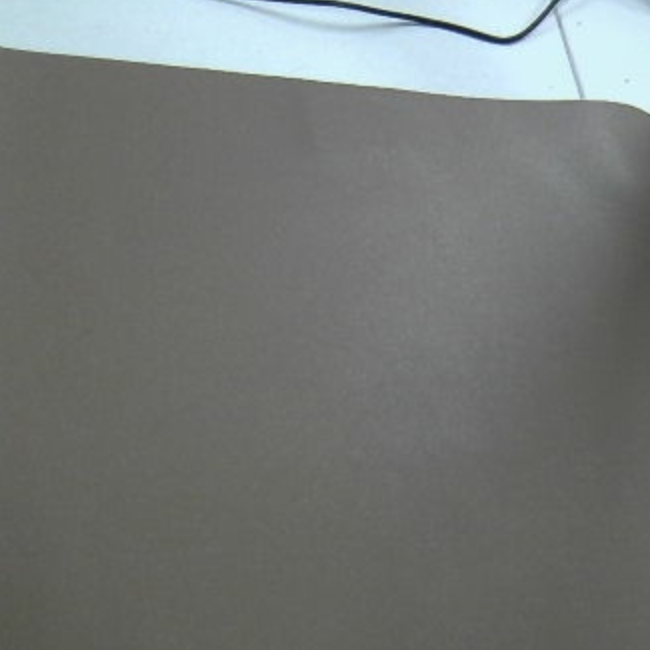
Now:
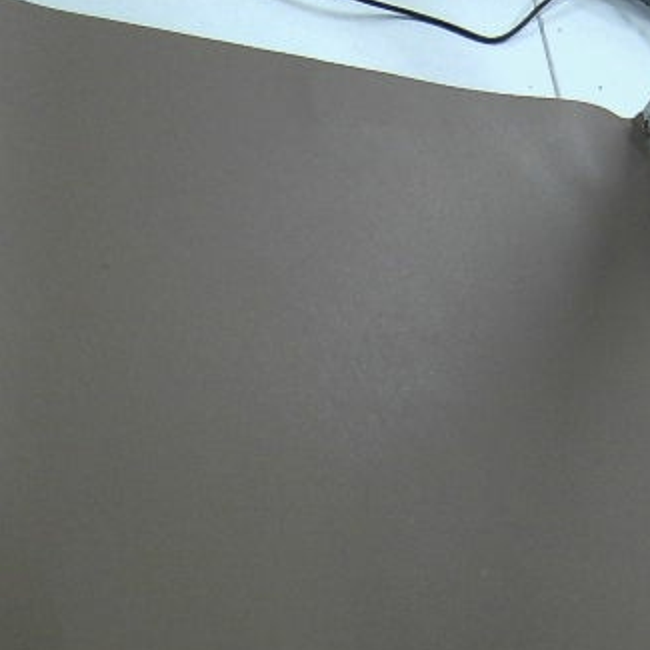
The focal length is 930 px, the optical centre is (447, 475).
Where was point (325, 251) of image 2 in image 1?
[332, 291]
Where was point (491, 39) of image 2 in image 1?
[505, 38]
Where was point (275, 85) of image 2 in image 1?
[269, 112]
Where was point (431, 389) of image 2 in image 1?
[457, 437]
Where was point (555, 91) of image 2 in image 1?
[578, 91]
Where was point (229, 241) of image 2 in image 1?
[225, 289]
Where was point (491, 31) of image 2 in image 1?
[504, 30]
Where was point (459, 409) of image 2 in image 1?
[489, 457]
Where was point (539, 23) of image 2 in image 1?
[556, 17]
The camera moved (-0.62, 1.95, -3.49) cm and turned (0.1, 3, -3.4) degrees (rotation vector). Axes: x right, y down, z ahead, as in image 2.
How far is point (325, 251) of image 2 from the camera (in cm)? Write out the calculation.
Same point in image 1: (332, 291)
Lens distortion: small
With the camera's turn undone = (332, 291) rotated by (-0.1, -3, 3.4) degrees = (293, 283)
Shift in x = 293 - 325 = -32 px
Pixels from centre = 293 - 447 = -154 px
Depth = (focal length * move right - pixels from centre * move ahead) / shift = (930 * (-0.62) - (-154) * (-3.49)) / (-32) = (-576.6 - 537.46) / (-32) = -1114.06 / (-32) = 34.8 cm
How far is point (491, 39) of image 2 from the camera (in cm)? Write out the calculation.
Same point in image 1: (505, 38)
Lens distortion: small
With the camera's turn undone = (505, 38) rotated by (-0.1, -3, 3.4) degrees = (482, 44)
Shift in x = 482 - 491 = -9 px, too small to triangulate
Estimated depth ≈ 60.4 cm
